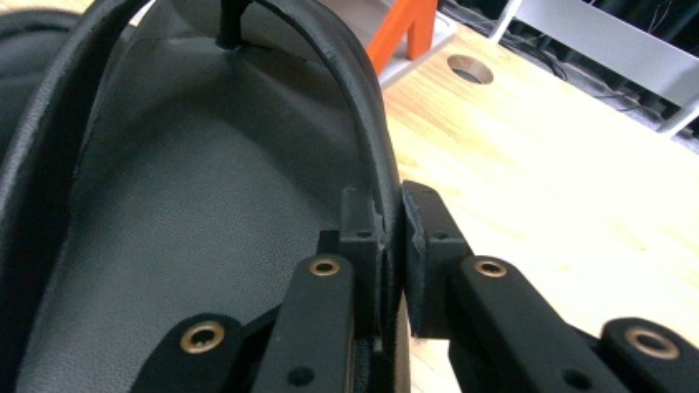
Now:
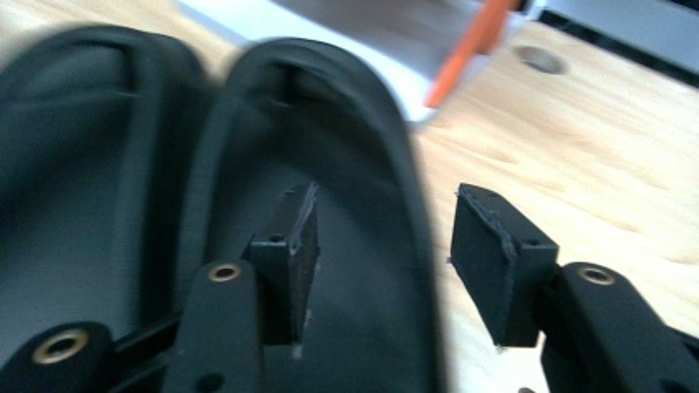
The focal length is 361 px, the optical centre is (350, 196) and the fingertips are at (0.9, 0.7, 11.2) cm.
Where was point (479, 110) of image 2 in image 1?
[395, 114]
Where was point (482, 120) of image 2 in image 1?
[397, 124]
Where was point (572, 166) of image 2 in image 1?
[475, 173]
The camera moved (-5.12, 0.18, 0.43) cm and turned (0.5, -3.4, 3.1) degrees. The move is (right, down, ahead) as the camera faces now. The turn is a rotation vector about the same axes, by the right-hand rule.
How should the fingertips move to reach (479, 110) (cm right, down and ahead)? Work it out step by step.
In image 1: (395, 114)
Lens distortion: small
With the camera's turn undone = (395, 114) rotated by (-0.5, 3.4, -3.1) degrees = (412, 114)
Parallax in x = 412 - 479 = -67 px
Pixels from centre = 412 - 350 = 62 px
Depth = (focal length * move right - pixels from centre * move ahead) / parallax = (361 * (-5.12) - 62 * 0.43) / (-67) = (-1848.32 - 26.66) / (-67) = -1874.98 / (-67) = 28.0 cm
Right of the camera = (x - centre x) * depth / focal length = (479 - 350) * 28.0 / 361 = 10.0 cm
Down from the camera = (y - centre y) * depth / focal length = (110 - 196) * 28.0 / 361 = -6.7 cm
From the fingertips = (right, down, depth) - fingertips = (10.0, -6.7, 28.0) - (0.9, 0.7, 11.2) = (9.1, -7.4, 16.8) cm
If I closed now, would that point be between the fingertips? no
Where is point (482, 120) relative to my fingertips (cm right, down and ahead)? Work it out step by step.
In image 1: (397, 124)
Lens distortion: small
With the camera's turn undone = (397, 124) rotated by (-0.5, 3.4, -3.1) degrees = (415, 124)
Parallax in x = 415 - 482 = -67 px
Pixels from centre = 415 - 350 = 65 px
Depth = (focal length * move right - pixels from centre * move ahead) / parallax = (361 * (-5.12) - 65 * 0.43) / (-67) = (-1848.32 - 27.95) / (-67) = -1876.27 / (-67) = 28.0 cm
Right of the camera = (x - centre x) * depth / focal length = (482 - 350) * 28.0 / 361 = 10.2 cm
Down from the camera = (y - centre y) * depth / focal length = (120 - 196) * 28.0 / 361 = -5.9 cm
From the fingertips = (right, down, depth) - fingertips = (10.2, -5.9, 28.0) - (0.9, 0.7, 11.2) = (9.3, -6.6, 16.8) cm
If I closed now, would that point be between the fingertips? no
